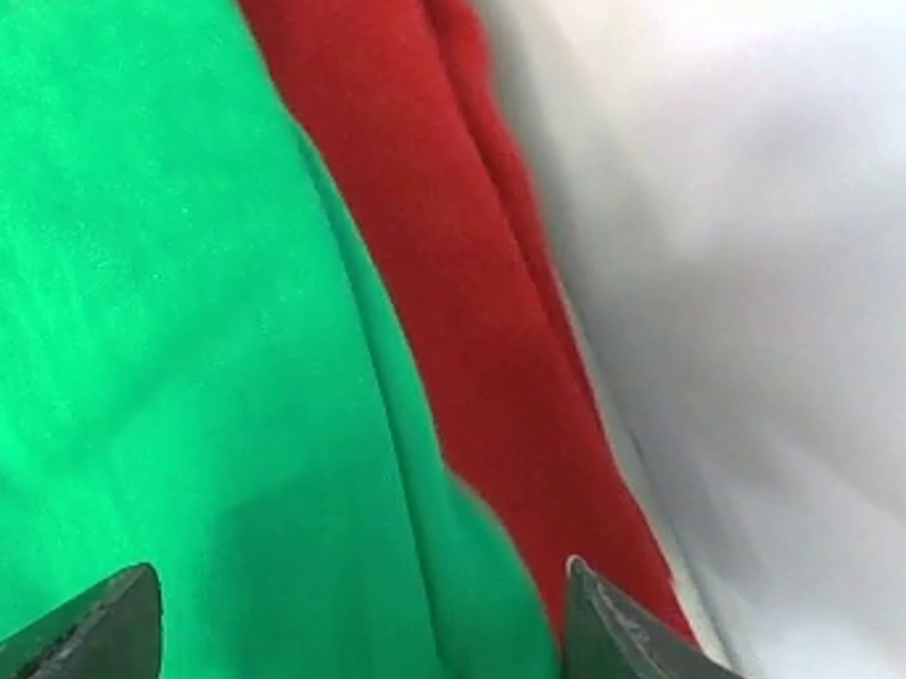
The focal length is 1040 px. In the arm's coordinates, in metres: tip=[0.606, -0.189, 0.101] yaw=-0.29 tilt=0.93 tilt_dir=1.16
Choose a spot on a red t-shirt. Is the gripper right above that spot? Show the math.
Red t-shirt: pixel (426, 289)
Going straight down, the gripper lands at: (337, 585)
Offset right in the picture ≈ 0.021 m
Offset up in the picture ≈ 0.058 m
Picture right, in the arm's axes = (cos(yaw), sin(yaw)) = (cos(-0.29), sin(-0.29)) = (0.958, -0.286)
Picture up, in the arm's axes = (-sin(yaw), cos(yaw)) = (0.286, 0.958)
Move = offset right × picture right + offset up × picture up = 0.021 × (0.958, -0.286) + 0.058 × (0.286, 0.958) = (0.037, 0.050) m
Goal = tip + move = (0.606, -0.189) + (0.037, 0.050) = (0.643, -0.139) m
Distance to move = √(0.037² + 0.050²) = 0.062 m
Lined up (within 0.02 m)? 0.062 ≥ 0.02, so no
